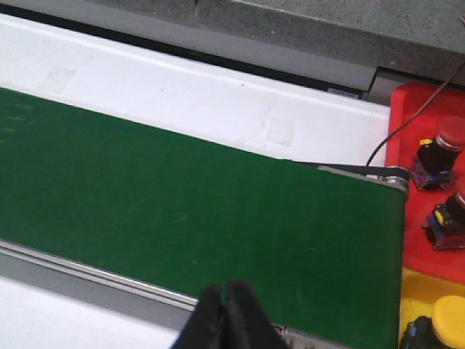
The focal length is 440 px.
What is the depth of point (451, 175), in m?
0.48
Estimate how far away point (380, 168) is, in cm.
39.4
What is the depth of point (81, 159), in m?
0.38
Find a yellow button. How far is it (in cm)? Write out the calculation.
Position in the image: (460, 324)
Endpoints: (460, 297), (460, 348)
Span in the image = 348 - 297 = 51 px
True span ≈ 3.5 cm
Distance = focal length * true span / span in the image = 440 * 3.5 / 51 = 30.2 cm
